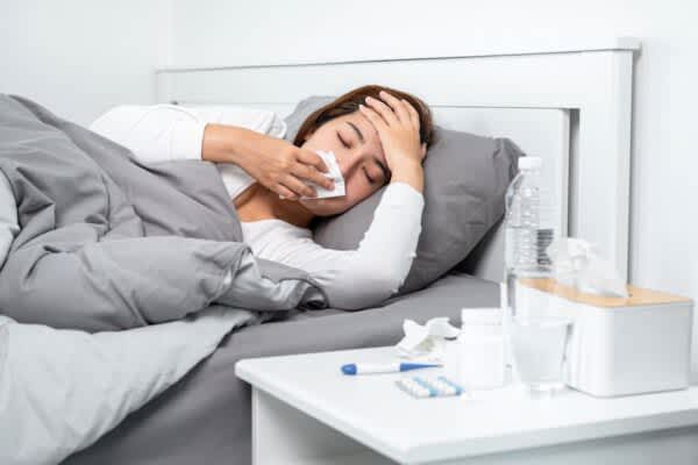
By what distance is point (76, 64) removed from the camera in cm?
319

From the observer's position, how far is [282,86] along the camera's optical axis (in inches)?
104

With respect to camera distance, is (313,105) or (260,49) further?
(260,49)

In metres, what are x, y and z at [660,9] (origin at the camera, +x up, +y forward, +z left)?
(0.34, 1.56, -0.48)

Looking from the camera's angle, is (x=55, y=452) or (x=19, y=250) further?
(x=19, y=250)

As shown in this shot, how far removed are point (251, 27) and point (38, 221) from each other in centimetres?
151

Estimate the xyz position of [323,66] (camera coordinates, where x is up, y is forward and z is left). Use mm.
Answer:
(398, 2441, 60)

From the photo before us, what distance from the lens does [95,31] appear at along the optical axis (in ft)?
10.6

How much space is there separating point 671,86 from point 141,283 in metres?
0.85

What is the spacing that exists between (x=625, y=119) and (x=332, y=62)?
0.96 meters

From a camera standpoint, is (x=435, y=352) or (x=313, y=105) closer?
(x=435, y=352)

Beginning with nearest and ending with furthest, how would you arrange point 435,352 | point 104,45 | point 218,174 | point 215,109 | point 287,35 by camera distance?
1. point 435,352
2. point 218,174
3. point 215,109
4. point 287,35
5. point 104,45

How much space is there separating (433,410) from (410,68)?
114cm

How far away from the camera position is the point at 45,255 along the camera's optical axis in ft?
4.50

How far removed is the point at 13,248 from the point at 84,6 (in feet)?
6.43

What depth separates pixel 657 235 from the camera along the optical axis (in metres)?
1.60

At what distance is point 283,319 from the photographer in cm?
154

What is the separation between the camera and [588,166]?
1.66m

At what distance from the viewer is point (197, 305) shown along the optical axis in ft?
4.46

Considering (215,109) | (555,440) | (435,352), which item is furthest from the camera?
(215,109)

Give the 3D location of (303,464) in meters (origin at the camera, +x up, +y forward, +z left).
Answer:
(-0.30, 1.30, 0.06)

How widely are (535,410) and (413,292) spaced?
0.67 m

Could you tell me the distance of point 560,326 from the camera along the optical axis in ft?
3.89
